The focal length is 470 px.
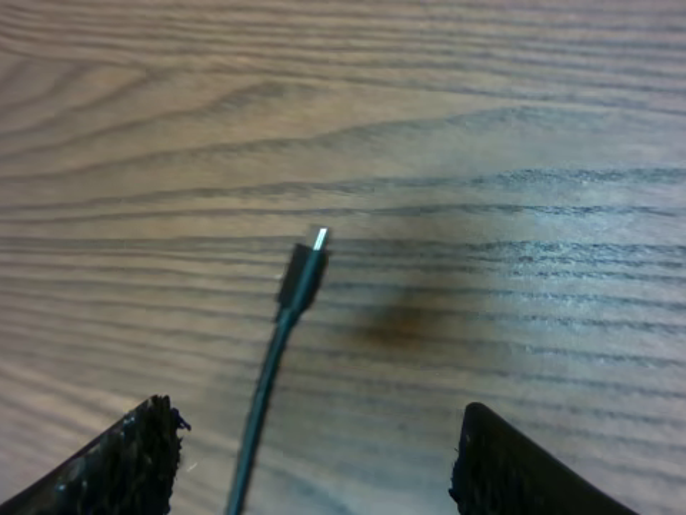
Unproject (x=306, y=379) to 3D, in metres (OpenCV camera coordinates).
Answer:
(-0.012, 0.039, 0.148)

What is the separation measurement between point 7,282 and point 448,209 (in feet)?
0.560

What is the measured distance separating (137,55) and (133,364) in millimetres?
115

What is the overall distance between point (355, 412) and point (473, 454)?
0.060m

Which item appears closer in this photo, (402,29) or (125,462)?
(125,462)

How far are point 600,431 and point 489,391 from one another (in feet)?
0.099

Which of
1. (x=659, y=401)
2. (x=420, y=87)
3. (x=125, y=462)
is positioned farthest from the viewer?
(x=420, y=87)

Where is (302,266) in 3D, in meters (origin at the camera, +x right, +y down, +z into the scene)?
(-0.013, 0.003, 0.150)

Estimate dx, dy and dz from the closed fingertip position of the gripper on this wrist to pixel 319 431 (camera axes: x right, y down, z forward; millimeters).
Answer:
(-3, 20, 51)

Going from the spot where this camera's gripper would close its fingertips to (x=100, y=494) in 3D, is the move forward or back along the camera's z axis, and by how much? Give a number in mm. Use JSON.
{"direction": "back", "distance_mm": 34}

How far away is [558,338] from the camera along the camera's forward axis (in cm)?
13.3

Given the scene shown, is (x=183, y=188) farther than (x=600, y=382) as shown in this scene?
Yes

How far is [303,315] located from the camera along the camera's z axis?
0.491 feet

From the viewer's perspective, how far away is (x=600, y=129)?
5.27 inches

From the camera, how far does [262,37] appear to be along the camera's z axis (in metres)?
0.160

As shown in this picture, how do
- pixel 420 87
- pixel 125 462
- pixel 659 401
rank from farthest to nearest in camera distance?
pixel 420 87, pixel 659 401, pixel 125 462

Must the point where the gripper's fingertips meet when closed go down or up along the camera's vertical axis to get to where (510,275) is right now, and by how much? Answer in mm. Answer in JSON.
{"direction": "up", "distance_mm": 29}

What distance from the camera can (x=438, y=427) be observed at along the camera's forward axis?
0.453 ft

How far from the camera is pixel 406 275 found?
0.143 metres

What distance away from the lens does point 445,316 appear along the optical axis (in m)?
0.140

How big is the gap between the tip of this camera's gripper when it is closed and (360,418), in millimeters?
51

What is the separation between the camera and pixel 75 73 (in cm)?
17.8

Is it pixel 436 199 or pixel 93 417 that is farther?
pixel 93 417

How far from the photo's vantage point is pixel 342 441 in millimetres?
144

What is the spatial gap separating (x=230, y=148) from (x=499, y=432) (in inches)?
4.89

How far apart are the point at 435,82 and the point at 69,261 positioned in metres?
0.147

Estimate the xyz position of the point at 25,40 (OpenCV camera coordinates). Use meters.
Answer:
(-0.132, -0.090, 0.185)
